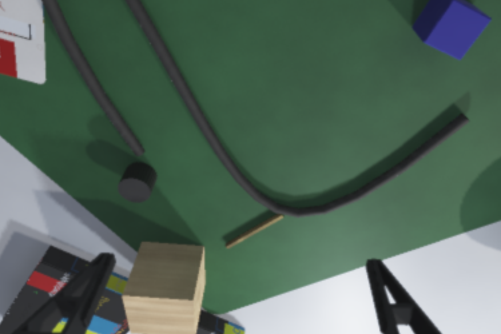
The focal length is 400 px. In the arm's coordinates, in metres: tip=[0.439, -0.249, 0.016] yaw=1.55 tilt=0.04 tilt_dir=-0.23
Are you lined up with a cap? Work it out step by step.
Cap: at (138, 182)
Going straight down, the gripper lands at: (256, 112)
Offset right in the image ≈ -0.071 m
Offset up in the image ≈ -0.041 m
Image right, in the arm's axes = (cos(yaw), sin(yaw)) = (cos(1.55), sin(1.55)) = (0.021, 1.000)
Image up, in the arm's axes = (-sin(yaw), cos(yaw)) = (-1.000, 0.021)
Move = offset right × image right + offset up × image up = -0.071 × (0.021, 1.000) + (-0.041) × (-1.000, 0.021) = (0.040, -0.072) m
Goal = tip + move = (0.439, -0.249) + (0.040, -0.072) = (0.479, -0.321) m
Length of the move = √(0.040² + (-0.072)²) = 0.082 m
Lined up (within 0.02 m)? 0.082 ≥ 0.02, so no
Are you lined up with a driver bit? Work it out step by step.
Driver bit: at (254, 230)
Going straight down, the gripper lands at: (256, 112)
Offset right in the image ≈ -0.001 m
Offset up in the image ≈ -0.094 m
Image right, in the arm's axes = (cos(yaw), sin(yaw)) = (cos(1.55), sin(1.55)) = (0.021, 1.000)
Image up, in the arm's axes = (-sin(yaw), cos(yaw)) = (-1.000, 0.021)
Move = offset right × image right + offset up × image up = -0.001 × (0.021, 1.000) + (-0.094) × (-1.000, 0.021) = (0.094, -0.003) m
Goal = tip + move = (0.439, -0.249) + (0.094, -0.003) = (0.533, -0.252) m
Length of the move = √(0.094² + (-0.003)²) = 0.094 m
Lined up (within 0.02 m)? 0.094 ≥ 0.02, so no
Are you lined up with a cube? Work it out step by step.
Cube: at (450, 23)
Going straight down, the gripper lands at: (256, 112)
Offset right in the image ≈ 0.089 m
Offset up in the image ≈ 0.061 m
Image right, in the arm's axes = (cos(yaw), sin(yaw)) = (cos(1.55), sin(1.55)) = (0.021, 1.000)
Image up, in the arm's axes = (-sin(yaw), cos(yaw)) = (-1.000, 0.021)
Move = offset right × image right + offset up × image up = 0.089 × (0.021, 1.000) + 0.061 × (-1.000, 0.021) = (-0.059, 0.090) m
Goal = tip + move = (0.439, -0.249) + (-0.059, 0.090) = (0.380, -0.159) m
Length of the move = √((-0.059)² + 0.090²) = 0.108 m
Lined up (within 0.02 m)? 0.108 ≥ 0.02, so no
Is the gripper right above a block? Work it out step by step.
Block: at (164, 290)
Going straight down, the gripper lands at: (256, 112)
Offset right in the image ≈ -0.060 m
Offset up in the image ≈ -0.115 m
Image right, in the arm's axes = (cos(yaw), sin(yaw)) = (cos(1.55), sin(1.55)) = (0.021, 1.000)
Image up, in the arm's axes = (-sin(yaw), cos(yaw)) = (-1.000, 0.021)
Move = offset right × image right + offset up × image up = -0.060 × (0.021, 1.000) + (-0.115) × (-1.000, 0.021) = (0.114, -0.062) m
Goal = tip + move = (0.439, -0.249) + (0.114, -0.062) = (0.553, -0.311) m
Length of the move = √(0.114² + (-0.062)²) = 0.130 m
Lined up (within 0.02 m)? 0.130 ≥ 0.02, so no
